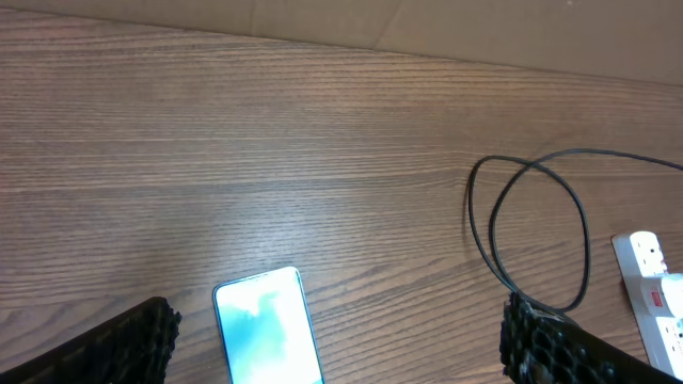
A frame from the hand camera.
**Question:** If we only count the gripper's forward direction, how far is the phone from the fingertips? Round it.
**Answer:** 15 cm

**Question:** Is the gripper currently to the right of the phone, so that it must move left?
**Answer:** yes

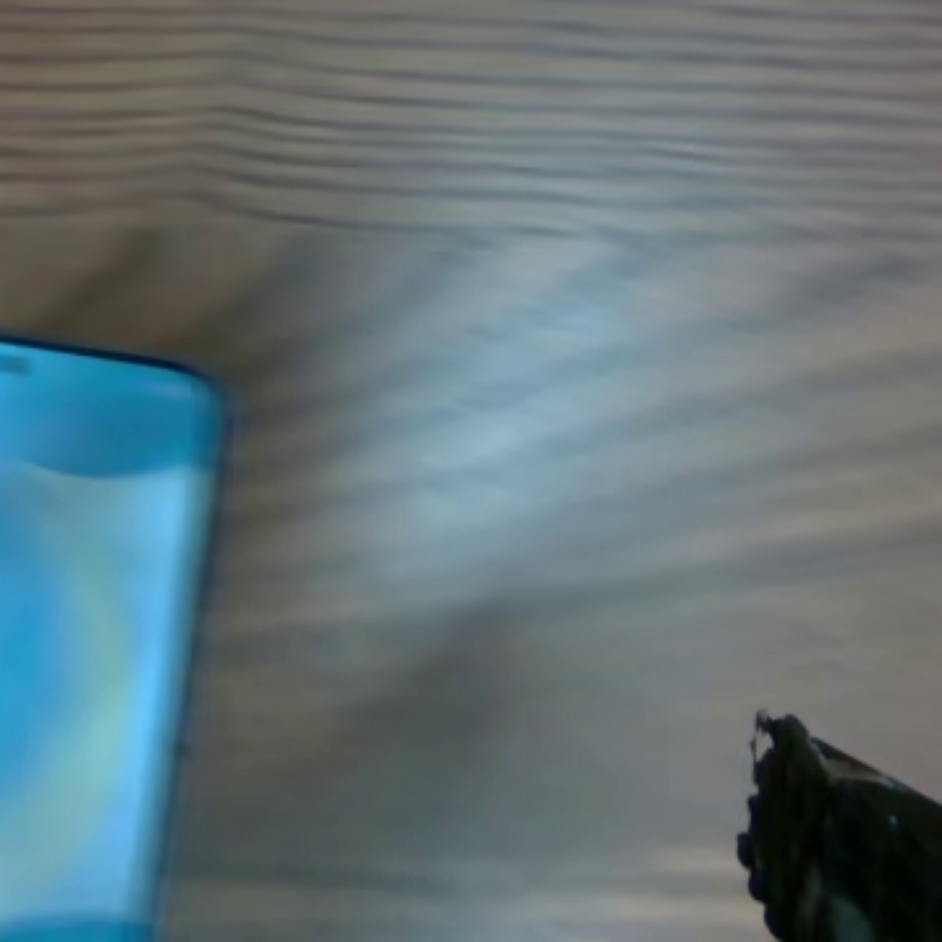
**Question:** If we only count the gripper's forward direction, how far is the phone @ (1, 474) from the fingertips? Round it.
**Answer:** 6 cm

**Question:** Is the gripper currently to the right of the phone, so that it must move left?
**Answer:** yes

